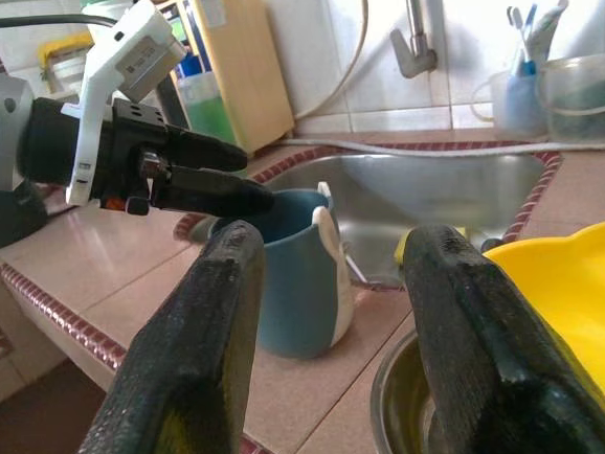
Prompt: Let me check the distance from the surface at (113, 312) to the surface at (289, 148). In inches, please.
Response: I get 18.3 in.

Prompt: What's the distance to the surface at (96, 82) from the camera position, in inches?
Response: Looks like 7.7 in.

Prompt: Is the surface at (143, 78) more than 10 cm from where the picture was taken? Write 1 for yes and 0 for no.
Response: 1

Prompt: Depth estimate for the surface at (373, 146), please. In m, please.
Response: Somewhere near 0.669 m.

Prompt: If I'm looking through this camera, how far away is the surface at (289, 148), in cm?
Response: Somewhere near 77.7 cm.

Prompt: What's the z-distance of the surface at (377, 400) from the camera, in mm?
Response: About 203 mm from the camera.

